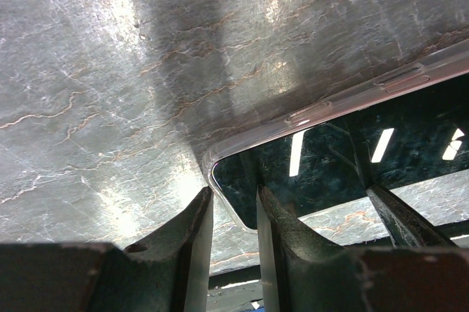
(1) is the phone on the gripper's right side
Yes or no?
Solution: Yes
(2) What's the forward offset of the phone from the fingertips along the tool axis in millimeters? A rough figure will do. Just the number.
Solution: 15
